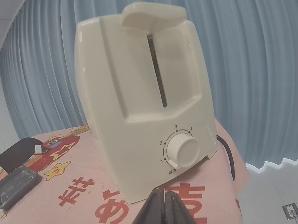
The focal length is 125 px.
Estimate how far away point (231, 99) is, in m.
0.805
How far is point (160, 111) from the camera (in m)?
0.101
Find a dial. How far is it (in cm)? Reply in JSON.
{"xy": [181, 149], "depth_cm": 9.9}
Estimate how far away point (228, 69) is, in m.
0.726
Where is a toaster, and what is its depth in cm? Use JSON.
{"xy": [141, 96], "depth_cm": 9.2}
